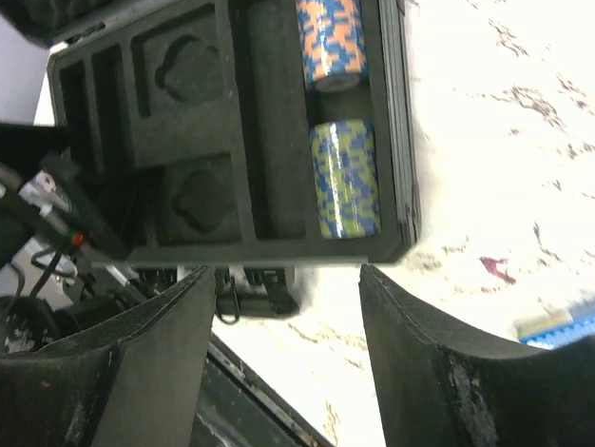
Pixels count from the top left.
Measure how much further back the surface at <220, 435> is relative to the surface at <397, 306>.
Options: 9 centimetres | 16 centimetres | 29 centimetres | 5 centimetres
29 centimetres

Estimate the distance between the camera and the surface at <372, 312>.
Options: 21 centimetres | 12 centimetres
12 centimetres

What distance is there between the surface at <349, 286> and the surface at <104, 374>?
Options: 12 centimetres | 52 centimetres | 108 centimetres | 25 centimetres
25 centimetres

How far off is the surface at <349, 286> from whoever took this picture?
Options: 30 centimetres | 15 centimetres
30 centimetres

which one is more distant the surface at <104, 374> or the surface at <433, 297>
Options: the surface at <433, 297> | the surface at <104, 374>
the surface at <433, 297>

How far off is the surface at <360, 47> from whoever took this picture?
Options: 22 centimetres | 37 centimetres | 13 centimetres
22 centimetres

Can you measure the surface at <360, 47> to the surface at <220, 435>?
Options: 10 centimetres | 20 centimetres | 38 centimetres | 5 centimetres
38 centimetres

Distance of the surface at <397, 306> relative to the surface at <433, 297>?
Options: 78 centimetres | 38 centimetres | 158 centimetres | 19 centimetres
19 centimetres

